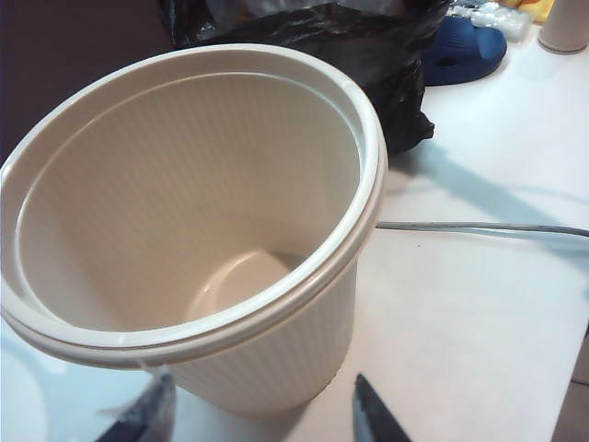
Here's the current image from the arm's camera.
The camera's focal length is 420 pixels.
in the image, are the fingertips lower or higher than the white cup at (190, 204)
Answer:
Lower.
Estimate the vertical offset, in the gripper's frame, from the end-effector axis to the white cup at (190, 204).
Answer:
Down by 0.105 m.
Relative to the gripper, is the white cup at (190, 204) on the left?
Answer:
Yes.
